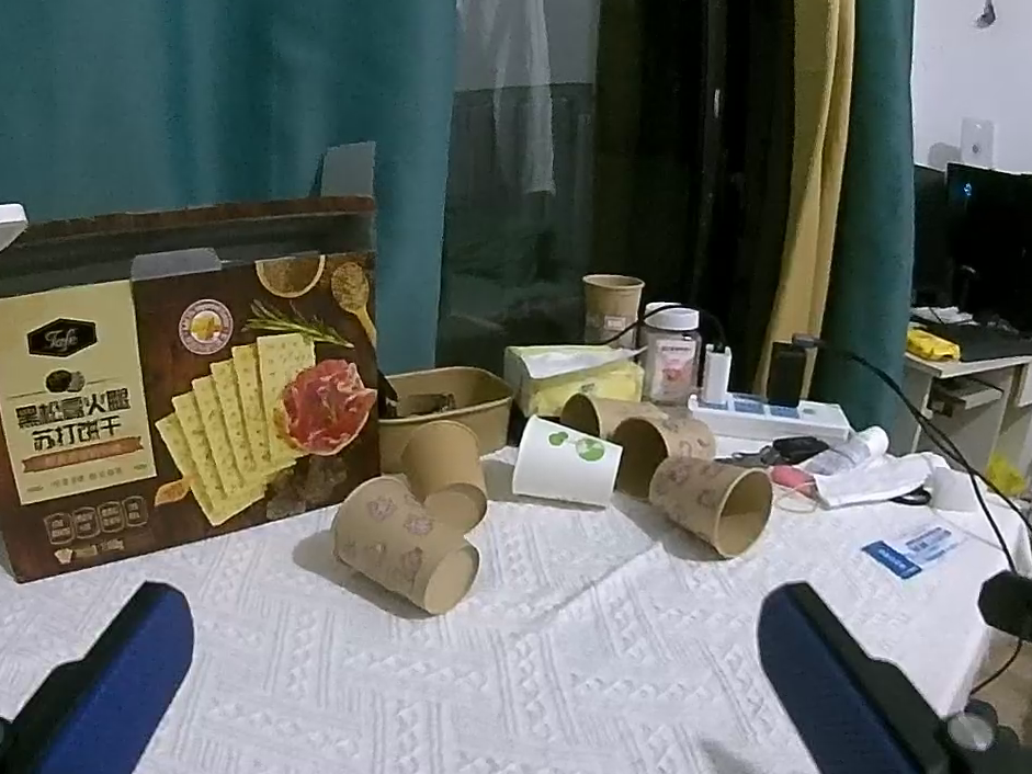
> Would making a life-size cutout of the brown cup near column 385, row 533 as large as the cracker box near column 172, row 379 really is require scaling it down?
No.
> At the same range, which of the cracker box near column 172, row 379 or the brown cup would return more points to a depth camera?
The cracker box.
> Where should a robot be, right or left of the cracker box near column 172, row 379, to pull it away from the side edge of the picture it's nearest?
Right.
> Turned upside down by a half turn, would the image show the cracker box near column 172, row 379 in its left half?
No.
